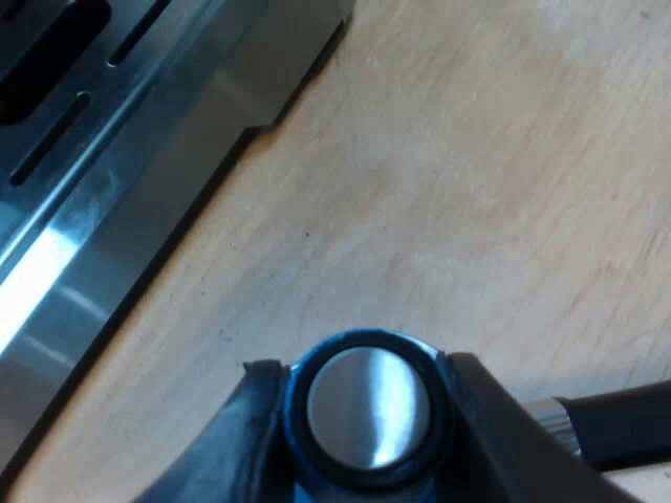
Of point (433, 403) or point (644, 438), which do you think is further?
point (644, 438)

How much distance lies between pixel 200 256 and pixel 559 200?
13.0 cm

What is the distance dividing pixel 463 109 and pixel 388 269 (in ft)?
0.236

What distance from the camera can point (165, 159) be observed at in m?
0.204

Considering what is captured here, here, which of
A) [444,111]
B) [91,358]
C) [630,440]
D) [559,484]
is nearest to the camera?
[559,484]

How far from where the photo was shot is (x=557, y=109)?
0.241 m

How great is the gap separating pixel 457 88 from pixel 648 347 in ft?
0.385

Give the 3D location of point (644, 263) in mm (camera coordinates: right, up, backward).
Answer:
(101, 1, -216)

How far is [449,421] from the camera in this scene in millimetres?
94

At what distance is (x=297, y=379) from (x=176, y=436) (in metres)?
0.126

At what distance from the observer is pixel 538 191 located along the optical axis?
0.752ft

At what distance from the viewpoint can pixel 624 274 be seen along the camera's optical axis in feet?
0.706

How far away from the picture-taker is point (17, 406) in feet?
0.617

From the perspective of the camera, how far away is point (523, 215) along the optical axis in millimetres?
226

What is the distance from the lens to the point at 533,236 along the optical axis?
0.223 meters

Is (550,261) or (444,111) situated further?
(444,111)

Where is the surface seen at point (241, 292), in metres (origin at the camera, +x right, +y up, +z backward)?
(-0.036, -0.009, -0.224)
